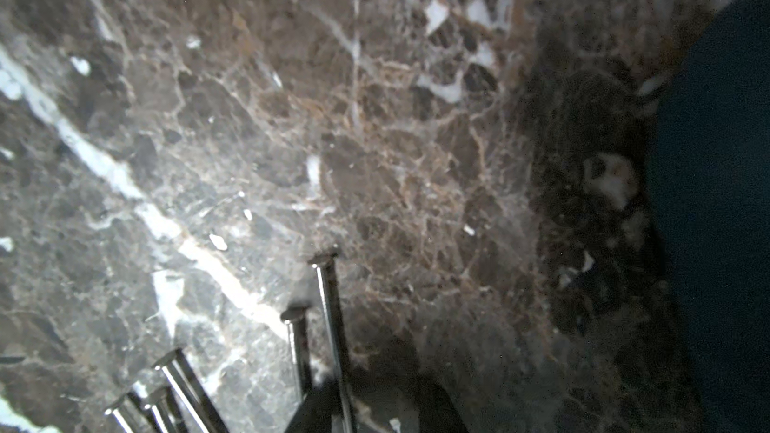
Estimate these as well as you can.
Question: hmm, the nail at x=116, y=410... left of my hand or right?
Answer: Left.

